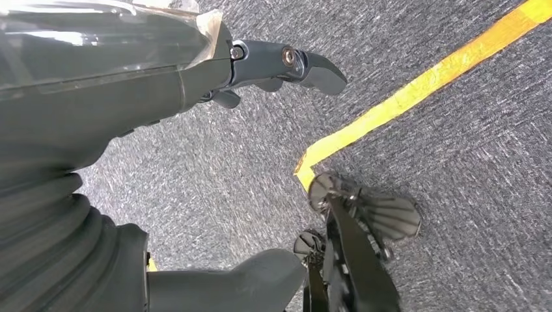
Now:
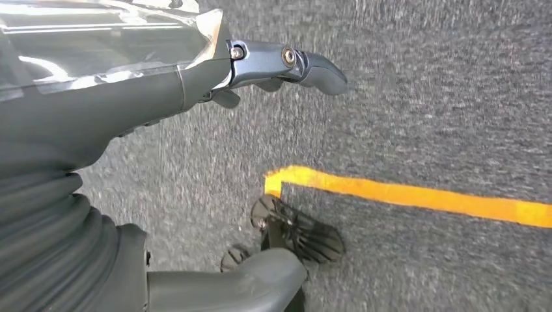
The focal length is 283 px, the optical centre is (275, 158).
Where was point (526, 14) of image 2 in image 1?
out of view
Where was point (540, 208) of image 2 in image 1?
out of view
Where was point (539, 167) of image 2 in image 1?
out of view
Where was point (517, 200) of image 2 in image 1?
out of view
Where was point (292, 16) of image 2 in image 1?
out of view
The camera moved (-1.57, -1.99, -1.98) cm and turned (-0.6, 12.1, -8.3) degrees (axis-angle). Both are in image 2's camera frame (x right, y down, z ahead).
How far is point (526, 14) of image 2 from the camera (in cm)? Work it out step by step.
Match in image 1: out of view, so can't triangulate
Depth ≈ 25.6 cm
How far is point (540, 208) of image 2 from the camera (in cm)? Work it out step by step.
Match in image 1: out of view, so can't triangulate
Depth ≈ 27.4 cm
